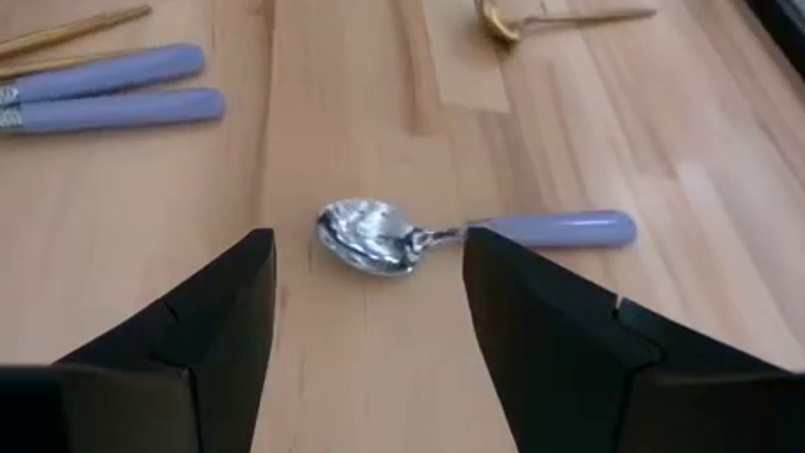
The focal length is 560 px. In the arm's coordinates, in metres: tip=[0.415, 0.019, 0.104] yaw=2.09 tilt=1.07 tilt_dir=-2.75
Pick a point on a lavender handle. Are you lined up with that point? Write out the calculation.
Lavender handle: at (173, 61)
Spot straight below the gripper: (281, 410)
Gap right in the image: about -0.063 m
Gap up in the image: about 0.149 m
Image right, in the arm's axes = (cos(yaw), sin(yaw)) = (cos(2.09), sin(2.09)) = (-0.496, 0.868)
Image up, in the arm's axes = (-sin(yaw), cos(yaw)) = (-0.868, -0.496)
Move = gap right * image right + gap up * image up = -0.063 * (-0.496, 0.868) + 0.149 * (-0.868, -0.496) = (-0.098, -0.129) m
Goal = tip + move = (0.415, 0.019) + (-0.098, -0.129) = (0.317, -0.110) m
Distance to move = sqrt((-0.098)^2 + (-0.129)^2) = 0.162 m
Lined up (within 0.02 m)? 0.162 >= 0.02, so no
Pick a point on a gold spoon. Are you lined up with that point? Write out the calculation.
Gold spoon: at (506, 28)
Spot straight below the gripper: (281, 410)
Gap right in the image: about 0.122 m
Gap up in the image: about 0.219 m
Image right, in the arm's axes = (cos(yaw), sin(yaw)) = (cos(2.09), sin(2.09)) = (-0.496, 0.868)
Image up, in the arm's axes = (-sin(yaw), cos(yaw)) = (-0.868, -0.496)
Move = gap right * image right + gap up * image up = 0.122 * (-0.496, 0.868) + 0.219 * (-0.868, -0.496) = (-0.251, -0.003) m
Goal = tip + move = (0.415, 0.019) + (-0.251, -0.003) = (0.164, 0.016) m
Distance to move = sqrt((-0.251)^2 + (-0.003)^2) = 0.251 m
Lined up (within 0.02 m)? 0.251 >= 0.02, so no
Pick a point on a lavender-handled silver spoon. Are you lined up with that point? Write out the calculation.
Lavender-handled silver spoon: at (366, 232)
Spot straight below the gripper: (281, 410)
Gap right in the image: about 0.029 m
Gap up in the image: about 0.066 m
Image right, in the arm's axes = (cos(yaw), sin(yaw)) = (cos(2.09), sin(2.09)) = (-0.496, 0.868)
Image up, in the arm's axes = (-sin(yaw), cos(yaw)) = (-0.868, -0.496)
Move = gap right * image right + gap up * image up = 0.029 * (-0.496, 0.868) + 0.066 * (-0.868, -0.496) = (-0.072, -0.008) m
Goal = tip + move = (0.415, 0.019) + (-0.072, -0.008) = (0.343, 0.011) m
Distance to move = sqrt((-0.072)^2 + (-0.008)^2) = 0.072 m
Lined up (within 0.02 m)? 0.072 >= 0.02, so no
